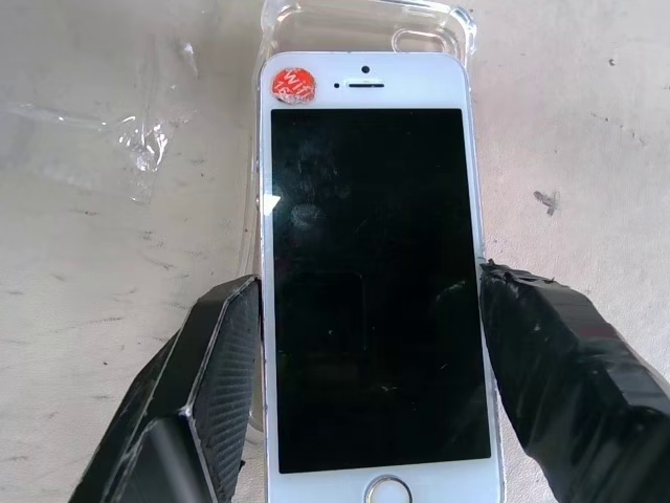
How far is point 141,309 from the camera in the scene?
0.103m

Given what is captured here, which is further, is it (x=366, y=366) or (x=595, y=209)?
(x=595, y=209)

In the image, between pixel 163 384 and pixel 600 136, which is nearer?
pixel 163 384

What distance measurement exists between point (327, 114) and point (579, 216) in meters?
0.078

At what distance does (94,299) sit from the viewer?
102mm

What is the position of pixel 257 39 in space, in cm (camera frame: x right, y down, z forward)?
(-2.0, -5.8, 11.2)

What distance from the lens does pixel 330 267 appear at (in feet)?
0.323

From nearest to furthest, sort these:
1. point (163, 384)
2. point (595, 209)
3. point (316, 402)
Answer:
point (163, 384) → point (316, 402) → point (595, 209)

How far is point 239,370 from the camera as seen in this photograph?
82mm

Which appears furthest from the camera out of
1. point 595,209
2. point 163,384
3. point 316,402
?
point 595,209

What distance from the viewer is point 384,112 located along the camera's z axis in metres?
0.107

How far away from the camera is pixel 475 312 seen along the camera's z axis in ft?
0.321

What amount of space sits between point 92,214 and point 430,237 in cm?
8.5

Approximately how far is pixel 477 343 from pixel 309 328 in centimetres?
4.0

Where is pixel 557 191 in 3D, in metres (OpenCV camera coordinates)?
(0.066, -0.017, 0.118)

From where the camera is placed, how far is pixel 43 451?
0.097 metres

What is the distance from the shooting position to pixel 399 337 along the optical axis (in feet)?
0.315

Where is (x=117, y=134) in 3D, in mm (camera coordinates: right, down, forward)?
(-55, -30, 107)

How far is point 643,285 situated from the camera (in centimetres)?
11.8

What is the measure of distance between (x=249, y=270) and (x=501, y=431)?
0.078m

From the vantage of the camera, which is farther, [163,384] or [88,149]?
[88,149]

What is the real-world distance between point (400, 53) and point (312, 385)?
8.7 centimetres
